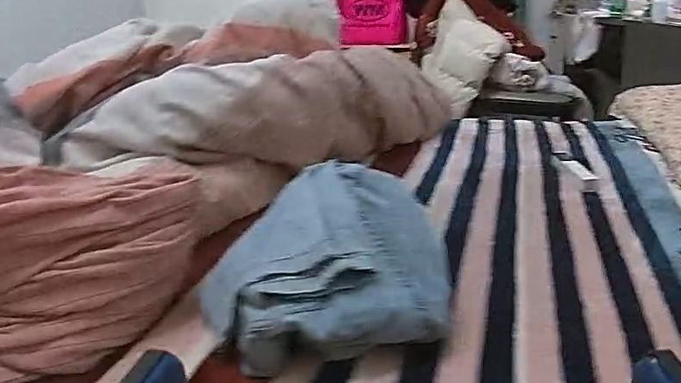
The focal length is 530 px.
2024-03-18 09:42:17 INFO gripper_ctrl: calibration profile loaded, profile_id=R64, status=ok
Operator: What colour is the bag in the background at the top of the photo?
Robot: The bag is bright pink.
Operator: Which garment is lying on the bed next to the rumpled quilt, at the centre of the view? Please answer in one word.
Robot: Jeans
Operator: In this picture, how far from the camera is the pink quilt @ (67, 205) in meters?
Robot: 0.429
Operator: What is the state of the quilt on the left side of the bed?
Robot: Rumpled and bunched up
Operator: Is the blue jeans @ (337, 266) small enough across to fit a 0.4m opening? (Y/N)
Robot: Y
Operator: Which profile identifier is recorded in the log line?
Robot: The recorded profile identifier is R64.
